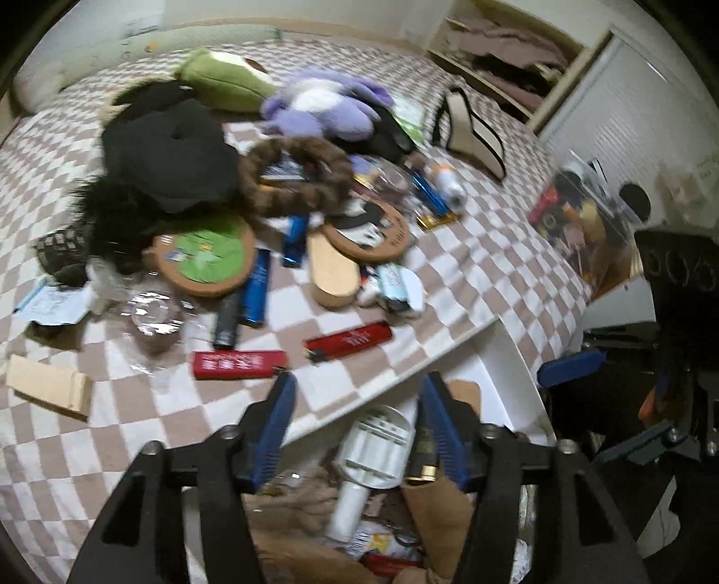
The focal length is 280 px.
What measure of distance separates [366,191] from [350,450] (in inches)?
11.88

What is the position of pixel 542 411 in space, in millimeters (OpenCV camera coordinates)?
(190, 106, 223)

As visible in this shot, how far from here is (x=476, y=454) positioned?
0.228 ft

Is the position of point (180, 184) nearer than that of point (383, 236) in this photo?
Yes

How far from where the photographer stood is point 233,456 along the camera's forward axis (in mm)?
67

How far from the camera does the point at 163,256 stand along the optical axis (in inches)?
7.50

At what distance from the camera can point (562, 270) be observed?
427 millimetres

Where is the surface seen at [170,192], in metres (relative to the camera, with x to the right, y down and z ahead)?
(-0.165, -0.103, 0.189)

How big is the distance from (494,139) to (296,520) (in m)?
0.77

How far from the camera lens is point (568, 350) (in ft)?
1.17

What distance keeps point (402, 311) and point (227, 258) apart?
167 mm

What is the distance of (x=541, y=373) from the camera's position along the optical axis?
159 mm

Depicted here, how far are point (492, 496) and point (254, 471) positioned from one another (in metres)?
0.06

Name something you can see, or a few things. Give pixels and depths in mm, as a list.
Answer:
- checkered bed [472, 270]: 338 mm

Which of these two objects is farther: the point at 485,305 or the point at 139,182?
the point at 485,305

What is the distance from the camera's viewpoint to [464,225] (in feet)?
1.27

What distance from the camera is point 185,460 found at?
0.207ft

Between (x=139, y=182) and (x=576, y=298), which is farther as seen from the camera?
(x=576, y=298)
